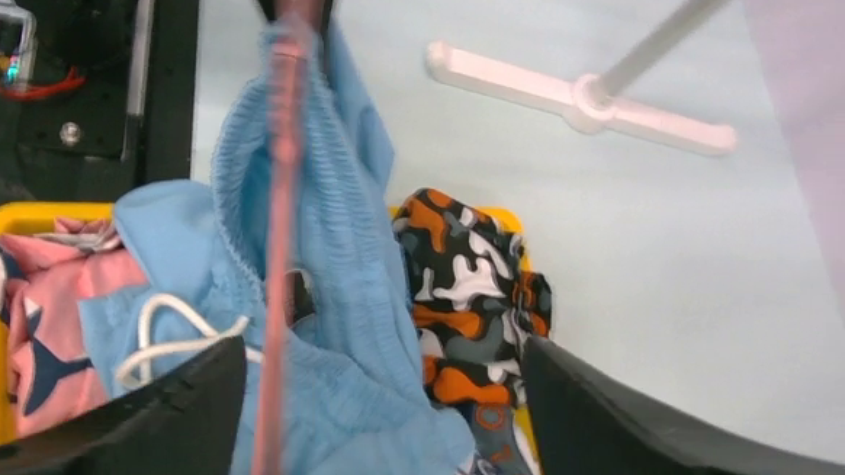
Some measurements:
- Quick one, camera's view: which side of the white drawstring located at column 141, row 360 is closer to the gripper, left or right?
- Right.
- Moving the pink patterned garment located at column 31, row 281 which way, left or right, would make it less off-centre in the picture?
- Right.
